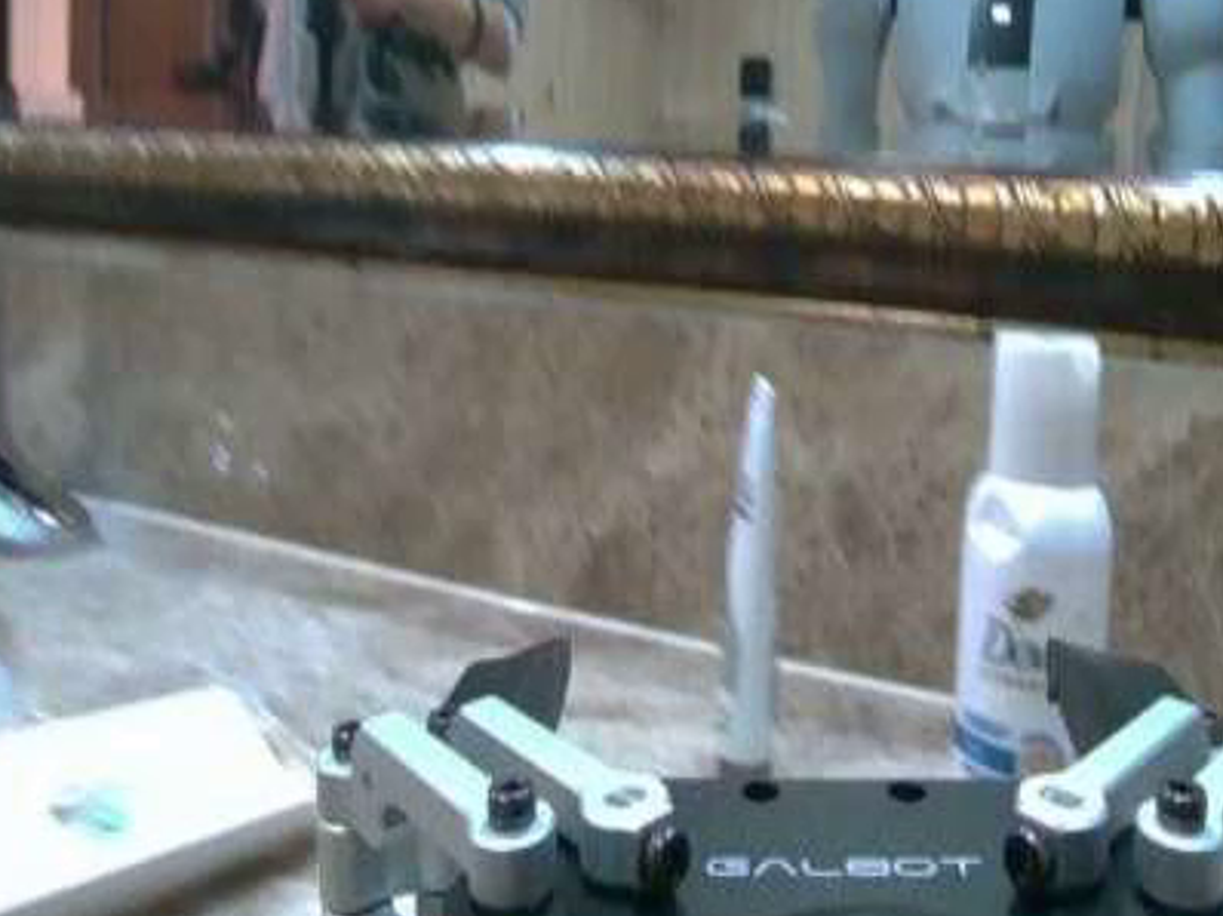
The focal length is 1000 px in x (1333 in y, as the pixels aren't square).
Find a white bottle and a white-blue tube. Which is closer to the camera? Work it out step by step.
White bottle: pixel (1040, 521), depth ≈ 25.5 cm
White-blue tube: pixel (754, 508), depth ≈ 35.0 cm
Depths: 25.5 < 35.0
Answer: white bottle
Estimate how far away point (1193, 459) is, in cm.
41.3
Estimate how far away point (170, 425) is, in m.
0.608
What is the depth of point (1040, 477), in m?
0.258
